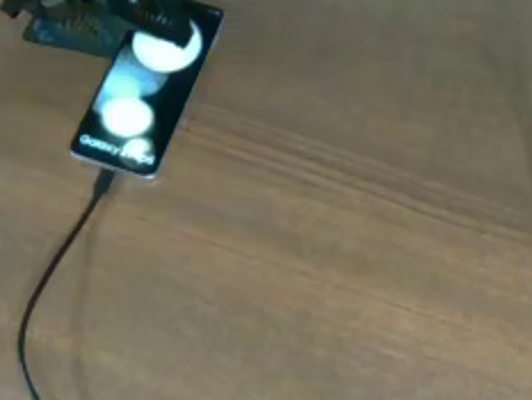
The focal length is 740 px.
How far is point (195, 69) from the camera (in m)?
0.61
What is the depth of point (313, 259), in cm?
52.8
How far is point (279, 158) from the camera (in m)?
0.57
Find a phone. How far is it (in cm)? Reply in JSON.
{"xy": [140, 104], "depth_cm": 59.0}
